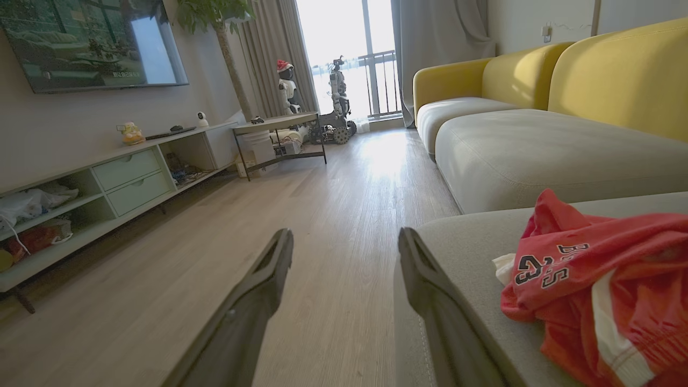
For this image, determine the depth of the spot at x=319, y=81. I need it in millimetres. Roughly 3628mm
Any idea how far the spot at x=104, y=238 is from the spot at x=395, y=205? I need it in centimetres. Roughly 181.5cm
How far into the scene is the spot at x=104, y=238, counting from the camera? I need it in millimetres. Roughly 1653mm
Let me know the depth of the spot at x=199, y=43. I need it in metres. Roughly 2.654m
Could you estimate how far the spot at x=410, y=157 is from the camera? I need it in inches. Roughly 83.2in
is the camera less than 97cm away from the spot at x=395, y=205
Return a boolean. False
